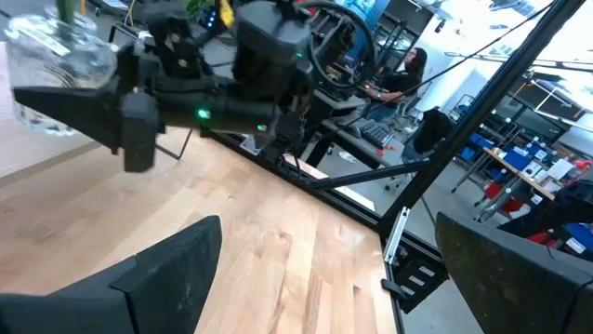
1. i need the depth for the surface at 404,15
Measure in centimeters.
Maybe 474.8cm.
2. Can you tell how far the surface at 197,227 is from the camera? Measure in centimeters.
Depth: 9.5cm.
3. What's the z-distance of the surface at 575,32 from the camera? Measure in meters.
3.631m from the camera.
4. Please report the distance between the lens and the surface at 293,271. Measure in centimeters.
52.4cm from the camera.
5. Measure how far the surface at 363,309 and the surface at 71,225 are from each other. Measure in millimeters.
They're about 473mm apart.
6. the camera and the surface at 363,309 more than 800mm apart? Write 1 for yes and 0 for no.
0
